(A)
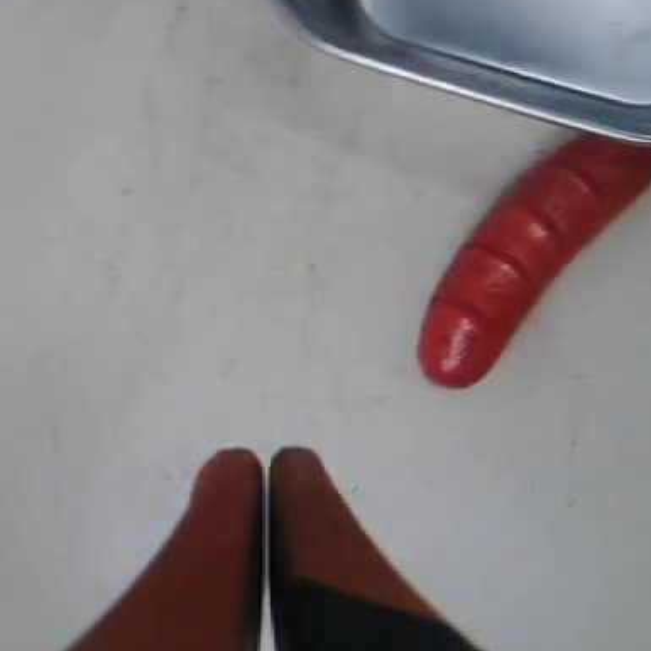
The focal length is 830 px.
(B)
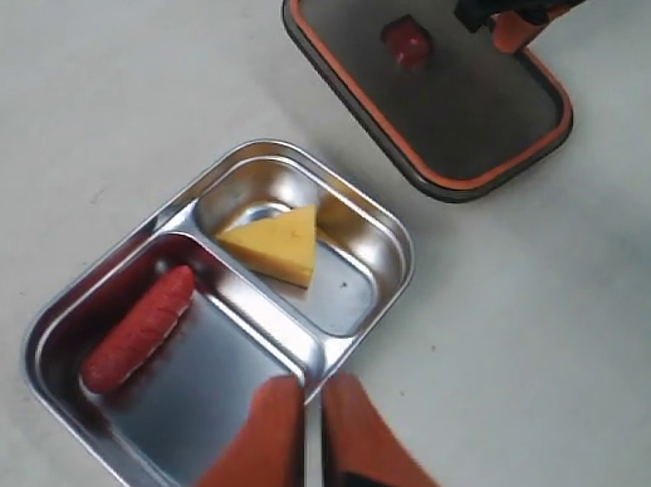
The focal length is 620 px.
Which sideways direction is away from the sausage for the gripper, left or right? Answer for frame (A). Left
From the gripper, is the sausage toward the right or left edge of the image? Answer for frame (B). Left
